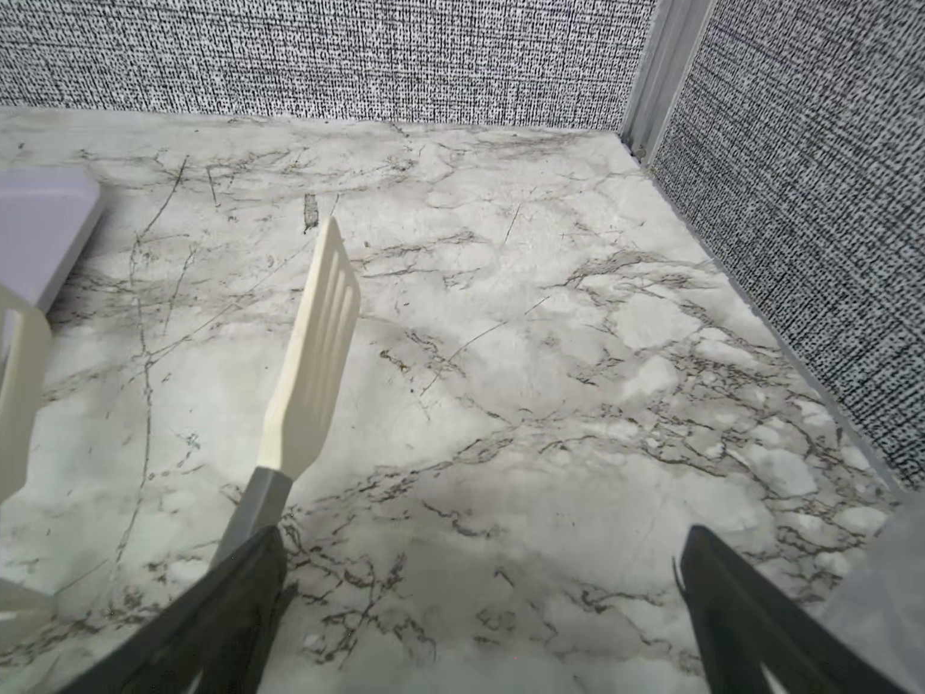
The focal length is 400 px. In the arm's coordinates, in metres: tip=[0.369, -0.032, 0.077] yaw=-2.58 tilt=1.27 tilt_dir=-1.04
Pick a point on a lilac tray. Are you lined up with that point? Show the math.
Lilac tray: at (15, 222)
Spot straight below the gripper: (474, 623)
Offset right in the picture: about -0.286 m
Offset up in the picture: about 0.179 m
Picture right, in the arm's axes = (cos(yaw), sin(yaw)) = (cos(-2.58), sin(-2.58)) = (-0.846, -0.533)
Picture up, in the arm's axes = (-sin(yaw), cos(yaw)) = (0.533, -0.846)
Move = offset right * picture right + offset up * picture up = -0.286 * (-0.846, -0.533) + 0.179 * (0.533, -0.846) = (0.337, 0.001) m
New position = tip + move = (0.369, -0.032) + (0.337, 0.001) = (0.706, -0.031) m
Length of the move = sqrt(0.337^2 + 0.001^2) = 0.337 m
Lined up (within 0.02 m)? 0.337 >= 0.02, so no
